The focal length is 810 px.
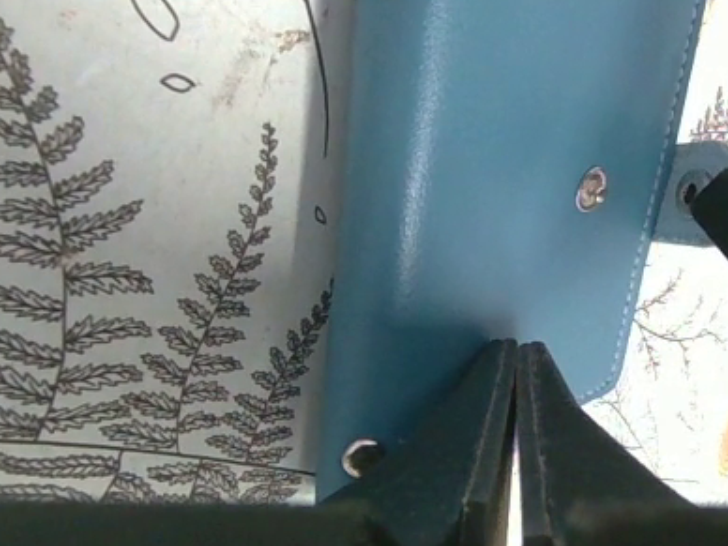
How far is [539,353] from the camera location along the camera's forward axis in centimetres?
13.0

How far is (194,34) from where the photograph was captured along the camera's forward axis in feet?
0.346

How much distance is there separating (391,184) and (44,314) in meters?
0.046

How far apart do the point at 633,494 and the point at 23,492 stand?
7.4cm

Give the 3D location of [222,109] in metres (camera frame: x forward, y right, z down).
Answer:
(0.111, -0.018, -0.021)

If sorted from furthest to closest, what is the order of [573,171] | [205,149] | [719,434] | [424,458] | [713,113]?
1. [719,434]
2. [713,113]
3. [573,171]
4. [205,149]
5. [424,458]

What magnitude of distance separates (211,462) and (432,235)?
47mm

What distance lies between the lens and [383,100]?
0.374ft

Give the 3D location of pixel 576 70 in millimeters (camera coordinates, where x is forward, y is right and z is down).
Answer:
(131, 36, -34)

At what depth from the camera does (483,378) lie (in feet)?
0.392

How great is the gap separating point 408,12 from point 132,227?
0.148 ft

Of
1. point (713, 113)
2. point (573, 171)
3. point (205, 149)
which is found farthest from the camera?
point (713, 113)

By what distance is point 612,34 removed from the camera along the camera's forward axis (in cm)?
13.2

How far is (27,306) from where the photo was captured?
101 millimetres

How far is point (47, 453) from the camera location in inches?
4.28

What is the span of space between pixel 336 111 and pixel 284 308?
31 millimetres

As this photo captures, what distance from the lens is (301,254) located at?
0.418ft

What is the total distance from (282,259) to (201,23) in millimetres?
36

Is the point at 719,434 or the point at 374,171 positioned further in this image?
the point at 719,434

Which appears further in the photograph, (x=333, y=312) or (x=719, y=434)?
(x=719, y=434)

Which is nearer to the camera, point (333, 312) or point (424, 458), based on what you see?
point (424, 458)

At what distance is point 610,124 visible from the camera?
14.1 cm

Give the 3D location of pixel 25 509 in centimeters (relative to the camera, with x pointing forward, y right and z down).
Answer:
(3.7, -1.4, 1.0)
